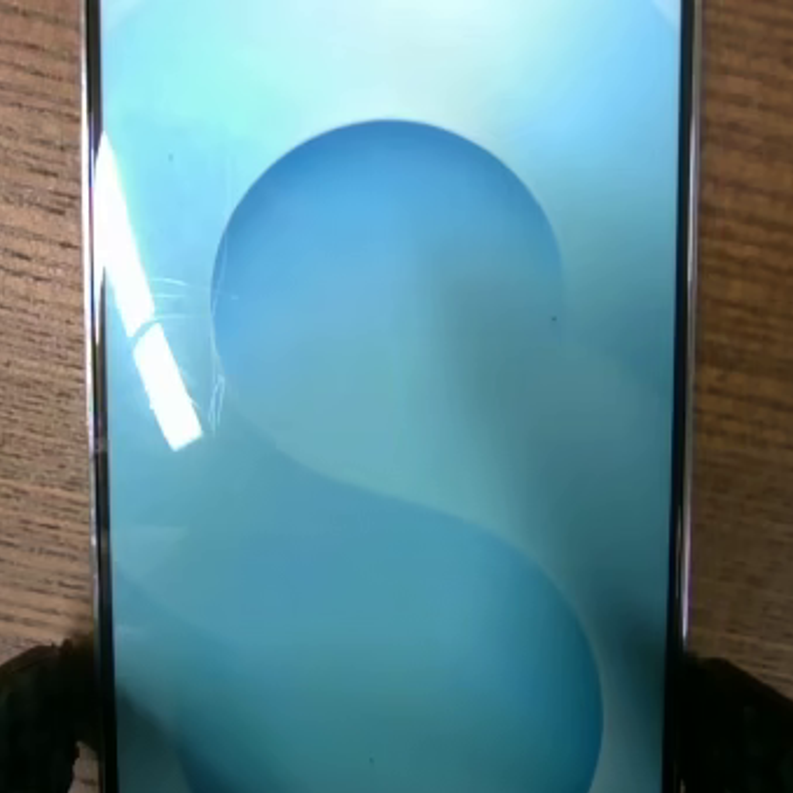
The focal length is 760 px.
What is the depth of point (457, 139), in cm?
8.8
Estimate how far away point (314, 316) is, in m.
0.09
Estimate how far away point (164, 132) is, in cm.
8.9
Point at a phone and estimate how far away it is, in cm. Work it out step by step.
Location: (391, 171)
Endpoints: (92, 421), (688, 421)
Span in the image = 688 - 92 = 596 px
Actual span ≈ 7.3 cm
Depth = focal length · actual span / span in the image = 760 · 7.3 / 596 = 9.3 cm
